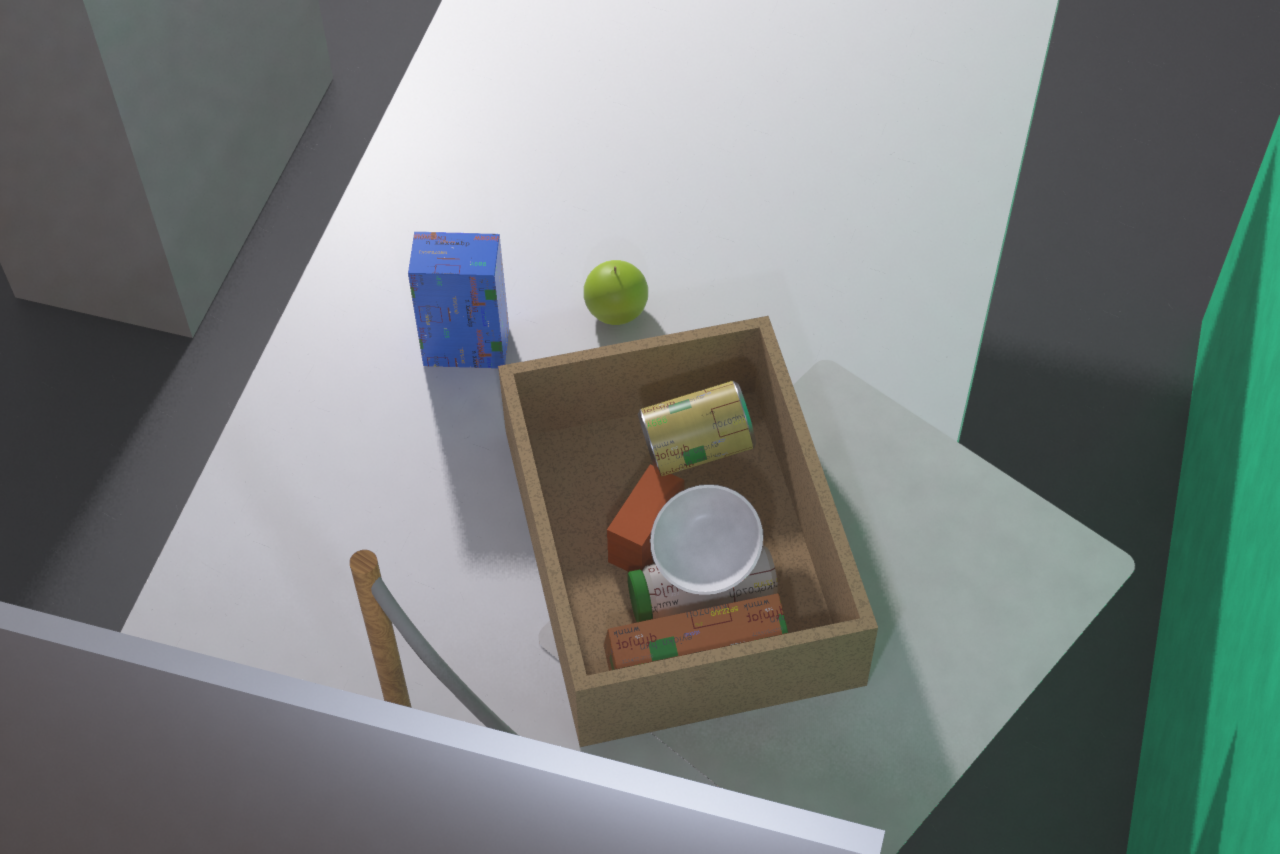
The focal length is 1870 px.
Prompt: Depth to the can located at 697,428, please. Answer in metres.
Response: 1.93

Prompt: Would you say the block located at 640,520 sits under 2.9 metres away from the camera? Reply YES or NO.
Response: YES

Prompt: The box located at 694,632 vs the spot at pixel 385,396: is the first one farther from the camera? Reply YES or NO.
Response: NO

